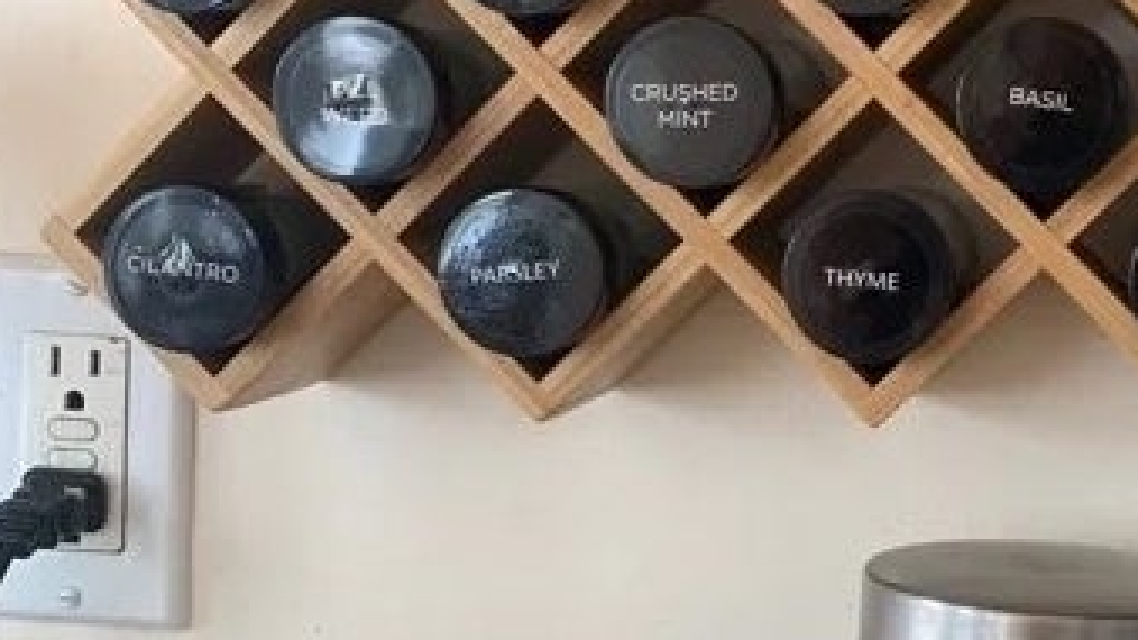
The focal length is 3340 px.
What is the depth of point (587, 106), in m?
0.88
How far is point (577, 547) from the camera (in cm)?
95.0
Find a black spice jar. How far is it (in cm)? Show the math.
Location: (207, 264)
Edge pixels: (109, 288), (331, 234)
Span in pixels = sqrt((331 - 109)**2 + (288 - 234)**2) = 228 px
Actual span ~ 6.0 cm
Distance from the camera = focal length * actual span / span in pixels = 3340 * 6.0 / 228 = 87.9 cm
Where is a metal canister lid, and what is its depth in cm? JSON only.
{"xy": [1045, 628], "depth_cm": 81.3}
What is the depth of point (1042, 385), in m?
0.93
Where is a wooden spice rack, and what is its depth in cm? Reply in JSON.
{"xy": [900, 79], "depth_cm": 87.0}
